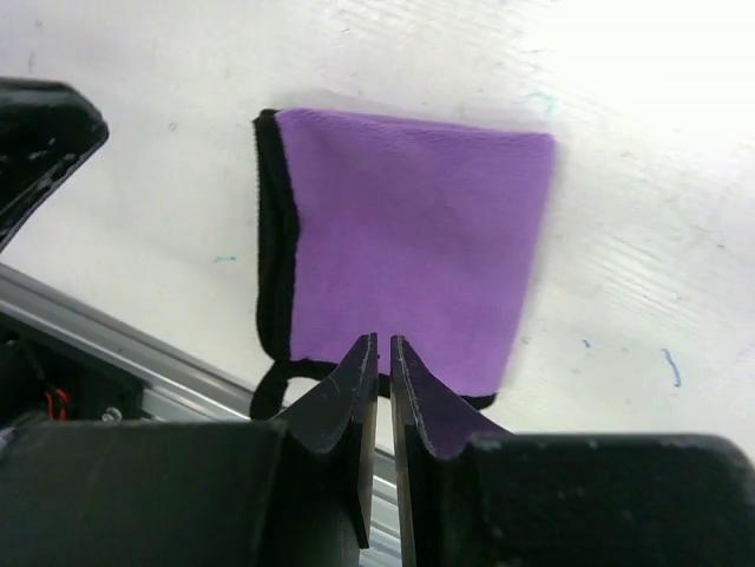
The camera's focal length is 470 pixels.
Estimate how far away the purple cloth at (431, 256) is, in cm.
24.8
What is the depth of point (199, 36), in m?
0.24
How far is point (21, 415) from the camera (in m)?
0.33
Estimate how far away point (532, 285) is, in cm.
24.3
